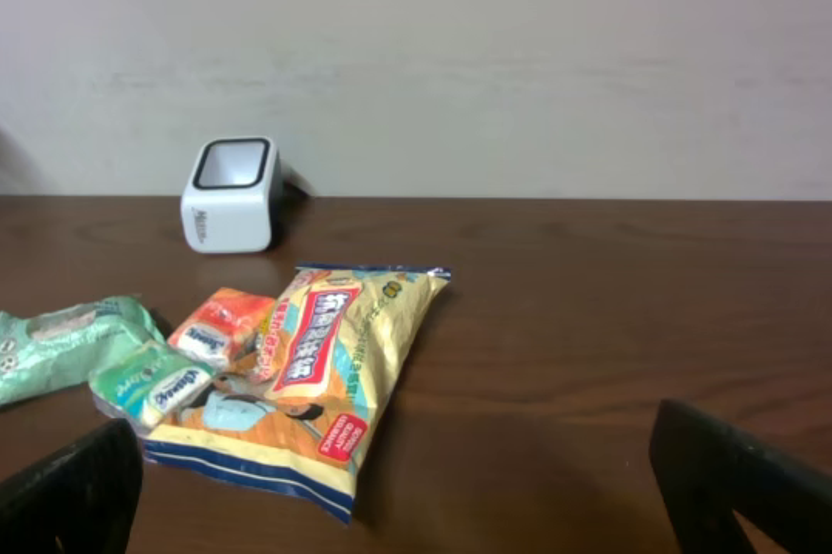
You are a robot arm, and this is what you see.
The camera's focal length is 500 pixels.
[request] Which way must you shift to be aligned with the snack bag located at (43, 351): left or right?
[reply] Left.
[request] From the tips of the fingers, how far forward along the approach axis is the snack bag located at (43, 351) (cm)?
[reply] About 21.0 cm.
